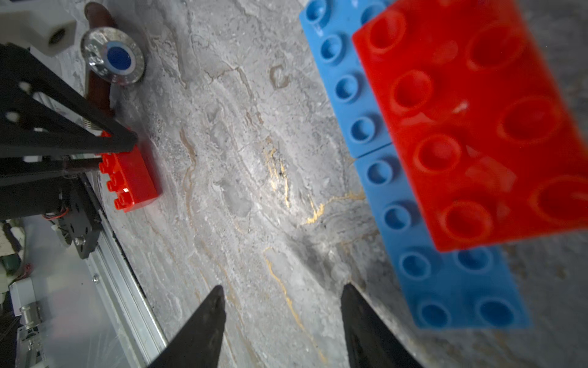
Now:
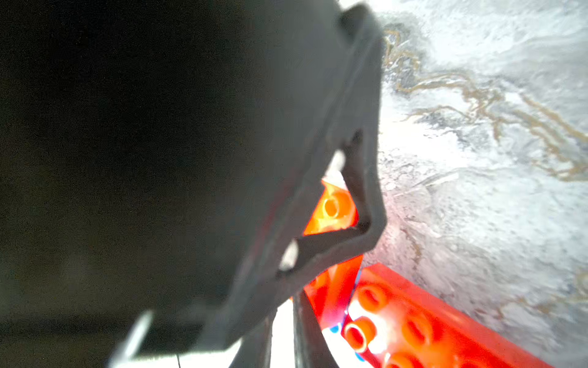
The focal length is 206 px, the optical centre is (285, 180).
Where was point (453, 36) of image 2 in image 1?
out of view
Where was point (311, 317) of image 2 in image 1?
moved
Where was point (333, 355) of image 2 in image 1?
moved
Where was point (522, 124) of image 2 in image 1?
out of view
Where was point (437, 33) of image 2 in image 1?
out of view
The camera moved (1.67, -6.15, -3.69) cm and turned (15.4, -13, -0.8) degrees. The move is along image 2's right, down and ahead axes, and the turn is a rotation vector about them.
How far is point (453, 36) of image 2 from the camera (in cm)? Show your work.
Same point in image 1: out of view, so can't triangulate
Estimated depth ~ 10.9 cm
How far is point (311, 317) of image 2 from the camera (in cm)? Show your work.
Same point in image 1: it moved, so can't triangulate
Estimated depth ~ 6.9 cm
